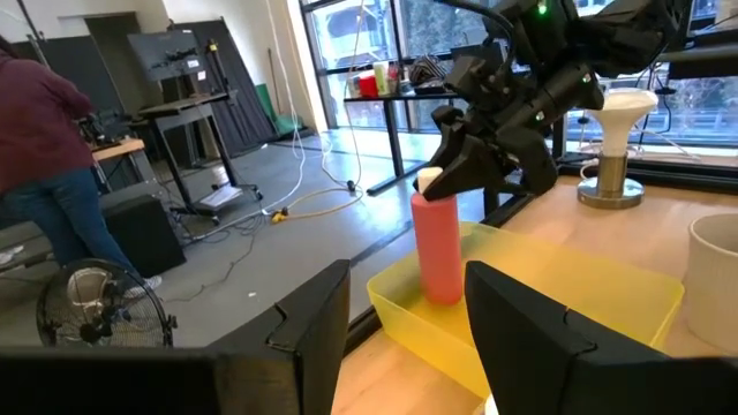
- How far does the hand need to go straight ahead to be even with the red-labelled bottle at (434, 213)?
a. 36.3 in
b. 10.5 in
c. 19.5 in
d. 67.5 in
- b
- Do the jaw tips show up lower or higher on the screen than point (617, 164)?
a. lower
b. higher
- a
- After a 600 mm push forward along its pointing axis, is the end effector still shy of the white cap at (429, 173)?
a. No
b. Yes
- a
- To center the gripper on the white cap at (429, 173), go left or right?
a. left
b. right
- b
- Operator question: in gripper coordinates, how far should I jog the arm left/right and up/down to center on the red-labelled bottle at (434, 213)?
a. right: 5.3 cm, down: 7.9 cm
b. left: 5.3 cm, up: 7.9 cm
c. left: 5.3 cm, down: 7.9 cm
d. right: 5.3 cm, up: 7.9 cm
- a
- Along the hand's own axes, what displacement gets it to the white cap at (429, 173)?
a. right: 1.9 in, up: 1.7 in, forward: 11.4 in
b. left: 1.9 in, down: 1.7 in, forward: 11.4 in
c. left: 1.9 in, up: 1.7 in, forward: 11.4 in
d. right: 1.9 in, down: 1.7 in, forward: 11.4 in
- d
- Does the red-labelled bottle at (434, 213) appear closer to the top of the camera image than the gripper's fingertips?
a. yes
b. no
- a
